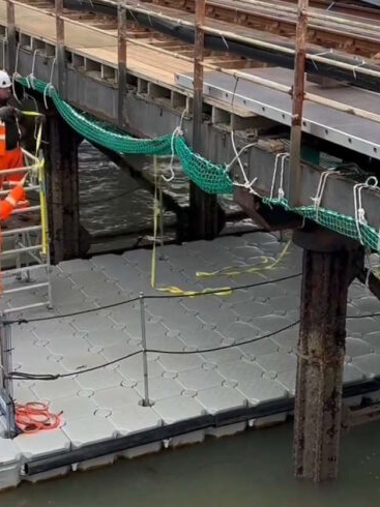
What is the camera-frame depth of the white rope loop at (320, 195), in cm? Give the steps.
Edges: (335, 167), (313, 216)
Physical span across the view ~ 42.9 cm
Span in pixels = sqrt((335 - 313)**2 + (216 - 167)**2) = 54 px
Focal length ~ 1000 px
Distance from the camera = focal length * physical span / span in pixels = 1000 * 42.9 / 54 = 794.4 cm
